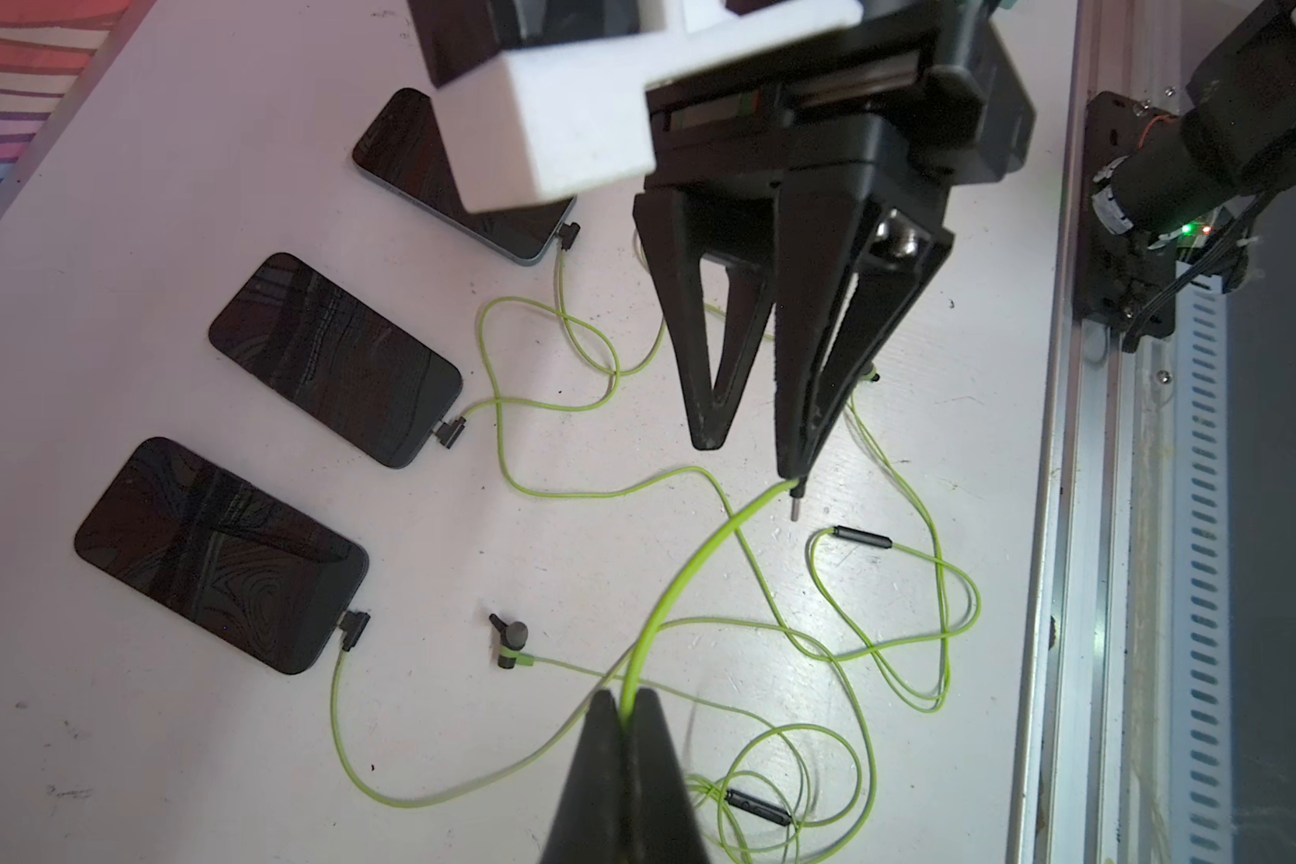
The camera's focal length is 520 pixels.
(1) Tell me the distance from the viewpoint to the black phone at [186, 531]. (in centimetres)
Solution: 29.3cm.
(2) What would a ruler say the black phone at [186, 531] is, lengthwise in centimetres?
Solution: 15.0cm.
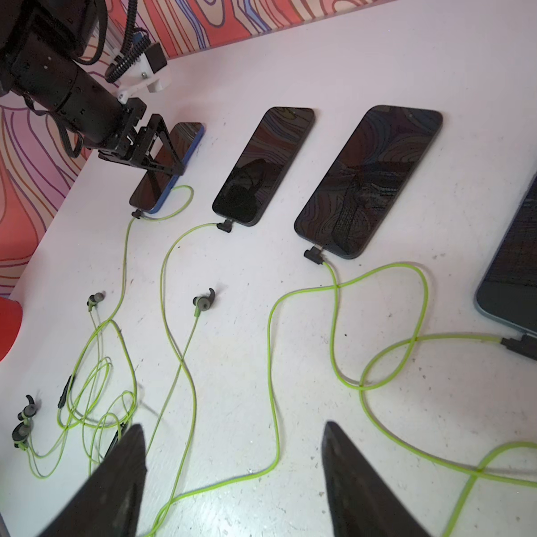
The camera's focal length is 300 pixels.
(3) Tell me the distance from the viewpoint to the phone at [349, 204]. (in centimetres)
Solution: 28.4cm.
(4) What would a ruler say the phone at [349, 204] is, lengthwise in centimetres?
Solution: 15.5cm.
